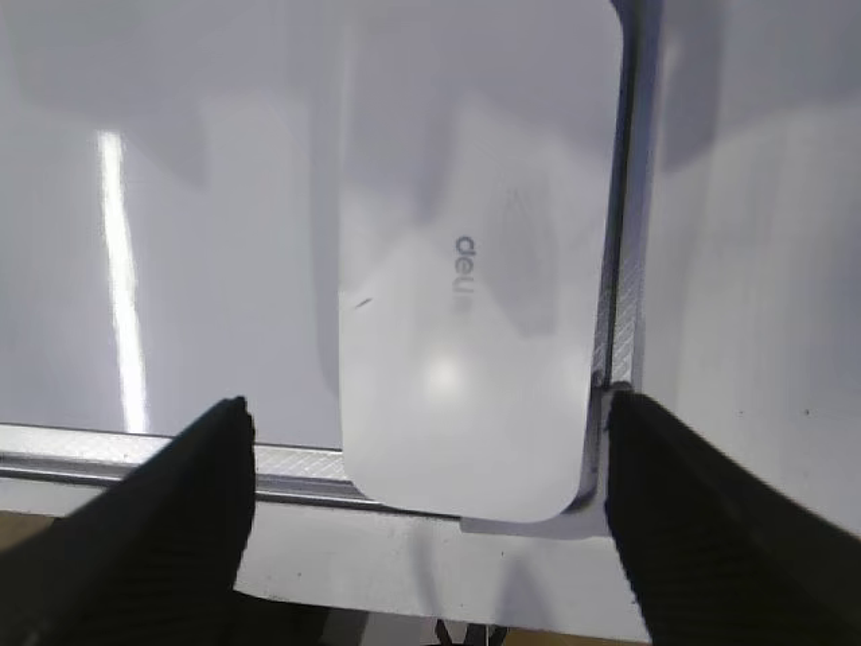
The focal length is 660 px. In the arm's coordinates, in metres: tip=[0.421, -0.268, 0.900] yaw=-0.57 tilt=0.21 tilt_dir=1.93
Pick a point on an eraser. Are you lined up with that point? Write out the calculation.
Eraser: at (471, 257)
Going straight down, the gripper lands at: (453, 352)
Error right in the picture: about 0.004 m
Error up in the picture: about 0.024 m
Picture right, in the arm's axes = (cos(yaw), sin(yaw)) = (cos(-0.57), sin(-0.57)) = (0.842, -0.540)
Picture up, in the arm's axes = (-sin(yaw), cos(yaw)) = (0.540, 0.842)
Move = error right * picture right + error up * picture up = 0.004 * (0.842, -0.540) + 0.024 * (0.540, 0.842) = (0.016, 0.018) m
Goal = tip + move = (0.421, -0.268) + (0.016, 0.018) = (0.437, -0.250) m
Distance to move = sqrt(0.016^2 + 0.018^2) = 0.024 m
Lined up (within 0.02 m)? 0.024 >= 0.02, so no
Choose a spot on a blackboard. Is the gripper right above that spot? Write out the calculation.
Blackboard: at (176, 202)
Going straight down, the gripper lands at: (453, 352)
Error right in the picture: about -0.089 m
Error up in the picture: about 0.027 m
Picture right, in the arm's axes = (cos(yaw), sin(yaw)) = (cos(-0.57), sin(-0.57)) = (0.842, -0.540)
Picture up, in the arm's axes = (-sin(yaw), cos(yaw)) = (0.540, 0.842)
Move = error right * picture right + error up * picture up = -0.089 * (0.842, -0.540) + 0.027 * (0.540, 0.842) = (-0.060, 0.071) m
Goal = tip + move = (0.421, -0.268) + (-0.060, 0.071) = (0.361, -0.197) m
Distance to move = sqrt((-0.060)^2 + 0.071^2) = 0.093 m
Lined up (within 0.02 m)? 0.093 >= 0.02, so no
